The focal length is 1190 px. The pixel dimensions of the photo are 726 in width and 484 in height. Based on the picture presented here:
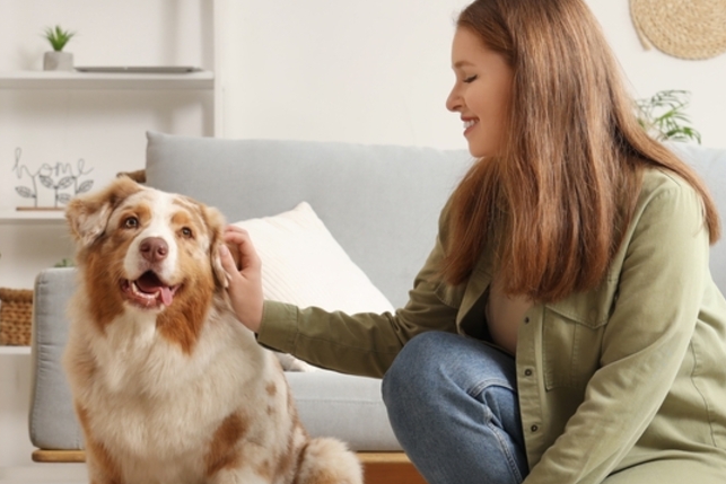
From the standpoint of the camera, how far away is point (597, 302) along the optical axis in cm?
174

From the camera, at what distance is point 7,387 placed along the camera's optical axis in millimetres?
4245

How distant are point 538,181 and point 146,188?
62 cm

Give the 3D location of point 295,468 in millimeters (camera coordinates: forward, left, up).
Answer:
(2037, 115, -388)

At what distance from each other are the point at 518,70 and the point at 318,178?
1576 millimetres

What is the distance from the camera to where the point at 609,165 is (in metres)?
1.76

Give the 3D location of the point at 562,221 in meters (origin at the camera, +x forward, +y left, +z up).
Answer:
(1.71, -0.29, 0.03)

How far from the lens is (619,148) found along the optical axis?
1.80m

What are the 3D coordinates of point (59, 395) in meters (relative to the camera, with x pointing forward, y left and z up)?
(2.72, 0.68, -0.35)

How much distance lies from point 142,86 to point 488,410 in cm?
277

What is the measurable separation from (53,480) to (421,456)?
2.45m

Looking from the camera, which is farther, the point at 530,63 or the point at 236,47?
the point at 236,47

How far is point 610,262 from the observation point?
173cm

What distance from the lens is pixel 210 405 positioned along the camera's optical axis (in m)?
1.86

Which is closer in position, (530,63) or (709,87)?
(530,63)

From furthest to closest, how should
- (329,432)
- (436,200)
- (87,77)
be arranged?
(87,77), (436,200), (329,432)

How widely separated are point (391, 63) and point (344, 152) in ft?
3.41

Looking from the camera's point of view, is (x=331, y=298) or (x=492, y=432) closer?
(x=492, y=432)

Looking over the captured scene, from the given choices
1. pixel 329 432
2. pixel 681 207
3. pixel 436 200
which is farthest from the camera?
pixel 436 200

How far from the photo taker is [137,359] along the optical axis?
1.86 m

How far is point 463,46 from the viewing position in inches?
71.6

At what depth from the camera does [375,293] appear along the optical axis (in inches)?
117

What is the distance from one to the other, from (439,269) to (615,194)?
37 cm
